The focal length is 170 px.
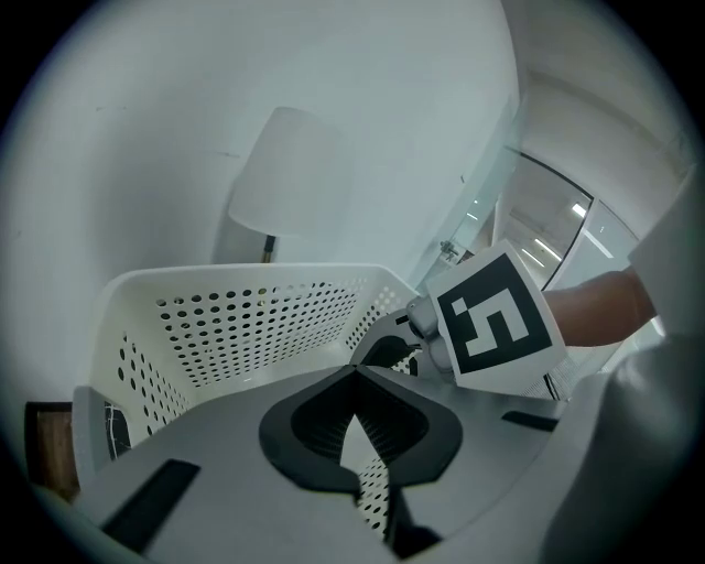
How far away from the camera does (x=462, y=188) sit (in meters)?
0.839

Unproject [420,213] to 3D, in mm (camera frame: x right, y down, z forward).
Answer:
(336, -346, 749)

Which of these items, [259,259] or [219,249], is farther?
[259,259]

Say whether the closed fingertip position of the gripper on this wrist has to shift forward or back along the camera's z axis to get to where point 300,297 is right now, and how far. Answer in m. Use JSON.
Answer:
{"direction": "forward", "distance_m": 0.096}

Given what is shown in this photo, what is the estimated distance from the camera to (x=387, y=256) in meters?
0.808

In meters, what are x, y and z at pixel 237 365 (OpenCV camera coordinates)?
(-0.165, 0.119, 0.197)

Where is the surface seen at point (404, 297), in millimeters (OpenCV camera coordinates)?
(90, 25, 275)

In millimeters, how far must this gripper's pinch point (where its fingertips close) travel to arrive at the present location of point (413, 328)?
49

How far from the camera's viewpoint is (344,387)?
90 millimetres

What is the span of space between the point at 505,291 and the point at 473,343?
3.1cm

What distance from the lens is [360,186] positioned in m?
0.478

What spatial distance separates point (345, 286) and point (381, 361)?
0.415ft

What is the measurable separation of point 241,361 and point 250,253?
28.9 centimetres

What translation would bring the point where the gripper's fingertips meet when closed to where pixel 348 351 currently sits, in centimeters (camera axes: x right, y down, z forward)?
(-1.6, 10.3, 25.0)

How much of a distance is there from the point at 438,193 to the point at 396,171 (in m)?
0.372

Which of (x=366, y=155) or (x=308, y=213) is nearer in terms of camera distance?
(x=308, y=213)

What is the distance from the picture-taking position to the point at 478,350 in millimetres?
70

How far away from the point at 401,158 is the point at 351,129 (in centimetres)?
22.8

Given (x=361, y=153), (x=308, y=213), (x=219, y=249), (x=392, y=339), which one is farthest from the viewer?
(x=361, y=153)

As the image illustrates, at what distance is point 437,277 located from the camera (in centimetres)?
10.5

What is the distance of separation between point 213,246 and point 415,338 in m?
0.442

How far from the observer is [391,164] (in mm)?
482

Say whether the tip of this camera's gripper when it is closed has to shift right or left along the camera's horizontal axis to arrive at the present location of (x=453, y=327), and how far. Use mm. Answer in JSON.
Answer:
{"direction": "right", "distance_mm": 51}

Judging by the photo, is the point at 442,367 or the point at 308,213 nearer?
the point at 442,367

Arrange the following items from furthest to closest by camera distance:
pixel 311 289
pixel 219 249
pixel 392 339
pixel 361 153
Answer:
pixel 361 153 → pixel 219 249 → pixel 311 289 → pixel 392 339

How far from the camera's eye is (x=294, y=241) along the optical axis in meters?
0.458

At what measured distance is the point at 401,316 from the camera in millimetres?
154
